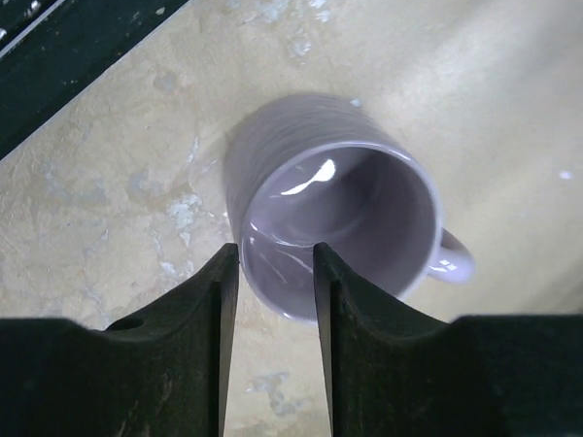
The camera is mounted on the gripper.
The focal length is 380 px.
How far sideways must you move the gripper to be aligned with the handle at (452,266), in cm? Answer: right by 8.6 cm
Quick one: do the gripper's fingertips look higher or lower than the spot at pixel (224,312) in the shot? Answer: higher
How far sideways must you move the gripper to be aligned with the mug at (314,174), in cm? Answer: right by 2.2 cm
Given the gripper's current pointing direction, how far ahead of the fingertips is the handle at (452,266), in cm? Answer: 1.3 cm
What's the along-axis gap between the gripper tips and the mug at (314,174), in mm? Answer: 77 mm
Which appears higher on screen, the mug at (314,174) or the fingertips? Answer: the mug at (314,174)
